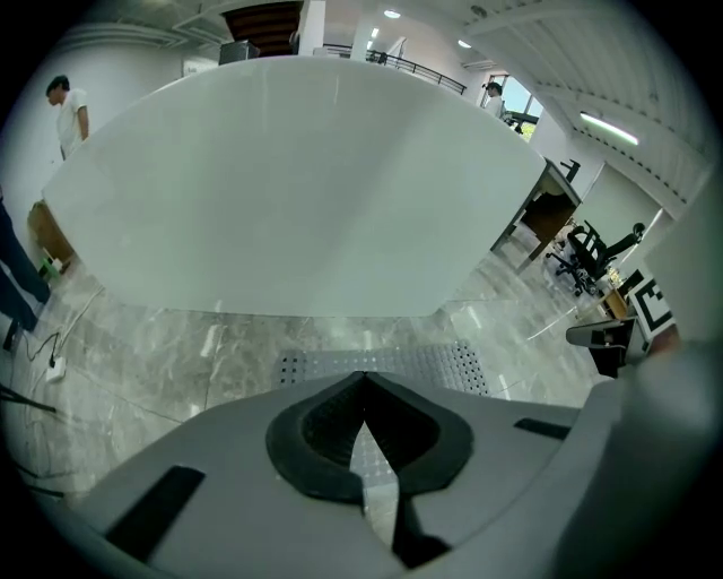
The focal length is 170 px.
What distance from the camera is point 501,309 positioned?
717mm

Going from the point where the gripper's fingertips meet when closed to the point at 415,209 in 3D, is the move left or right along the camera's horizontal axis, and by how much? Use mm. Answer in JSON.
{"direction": "right", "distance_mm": 82}

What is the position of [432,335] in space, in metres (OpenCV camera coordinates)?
(0.239, 0.169, 0.558)

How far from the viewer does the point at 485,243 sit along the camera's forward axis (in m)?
0.375

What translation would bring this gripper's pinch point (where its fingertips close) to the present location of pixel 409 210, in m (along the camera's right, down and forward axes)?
(0.073, -0.187, 0.168)

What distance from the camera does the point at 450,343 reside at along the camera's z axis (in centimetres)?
54.6

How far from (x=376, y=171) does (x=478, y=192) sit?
19.4 cm

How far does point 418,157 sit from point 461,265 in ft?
1.069

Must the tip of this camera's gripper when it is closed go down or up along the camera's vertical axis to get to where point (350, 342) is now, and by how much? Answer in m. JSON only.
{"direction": "down", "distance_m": 0.112}

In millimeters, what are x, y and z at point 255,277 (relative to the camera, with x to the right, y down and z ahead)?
(-250, -22, 357)

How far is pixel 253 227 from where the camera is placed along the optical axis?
0.258 meters

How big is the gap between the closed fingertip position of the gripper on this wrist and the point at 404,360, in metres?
0.426

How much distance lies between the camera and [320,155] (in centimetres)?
18.8

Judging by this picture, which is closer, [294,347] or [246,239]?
[246,239]

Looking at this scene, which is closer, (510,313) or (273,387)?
(273,387)

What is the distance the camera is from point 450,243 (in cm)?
35.7

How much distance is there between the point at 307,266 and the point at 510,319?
93.3cm

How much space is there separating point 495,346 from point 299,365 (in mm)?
722

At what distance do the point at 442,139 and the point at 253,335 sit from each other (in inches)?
24.15

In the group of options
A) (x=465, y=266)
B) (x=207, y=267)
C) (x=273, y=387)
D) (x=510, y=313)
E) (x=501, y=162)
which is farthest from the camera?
(x=510, y=313)

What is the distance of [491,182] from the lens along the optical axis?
234mm

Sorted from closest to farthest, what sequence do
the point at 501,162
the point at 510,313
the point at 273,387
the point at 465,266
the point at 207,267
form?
1. the point at 501,162
2. the point at 207,267
3. the point at 273,387
4. the point at 465,266
5. the point at 510,313

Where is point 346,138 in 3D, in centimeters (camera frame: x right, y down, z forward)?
(-2.2, -18.9, 17.5)

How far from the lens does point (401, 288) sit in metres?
0.470

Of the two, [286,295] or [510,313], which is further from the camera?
[510,313]

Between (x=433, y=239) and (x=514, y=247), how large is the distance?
1.700 m

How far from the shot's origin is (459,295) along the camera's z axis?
2.339ft
